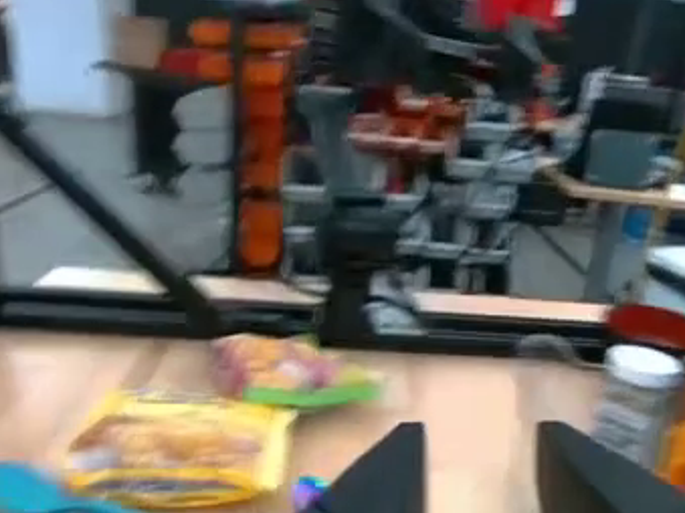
Q1. What's the left-right separation from the fingertips to the yellow snack packet in cm? Tell me briefly.
A1. Probably 17 centimetres left.

Q2. What's the left-right separation from the fingertips to the teal spoon at column 19, row 493 in cm? Tell me briefly.
A2. Probably 26 centimetres left.

Q3. Quick check: fingertips to the yellow snack packet, along the approach axis, how far in cm? Tell me briefly.
A3. About 28 centimetres along the axis.

